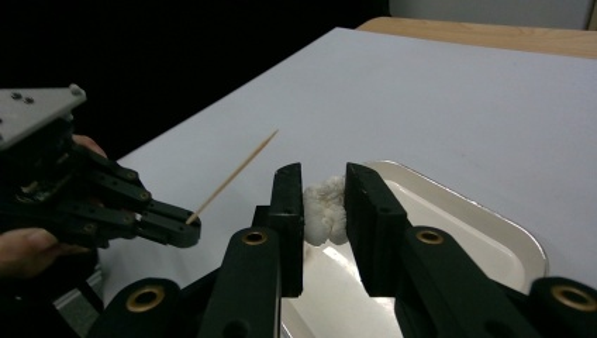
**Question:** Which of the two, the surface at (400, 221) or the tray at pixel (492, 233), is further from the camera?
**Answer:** The tray at pixel (492, 233)

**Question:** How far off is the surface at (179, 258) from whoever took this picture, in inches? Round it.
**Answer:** ~11 inches

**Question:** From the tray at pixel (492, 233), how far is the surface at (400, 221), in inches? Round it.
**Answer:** ~7 inches

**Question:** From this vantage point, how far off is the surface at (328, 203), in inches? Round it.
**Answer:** ~4 inches

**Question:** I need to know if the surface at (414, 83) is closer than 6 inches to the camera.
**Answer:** No

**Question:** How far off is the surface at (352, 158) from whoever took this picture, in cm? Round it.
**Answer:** ~31 centimetres

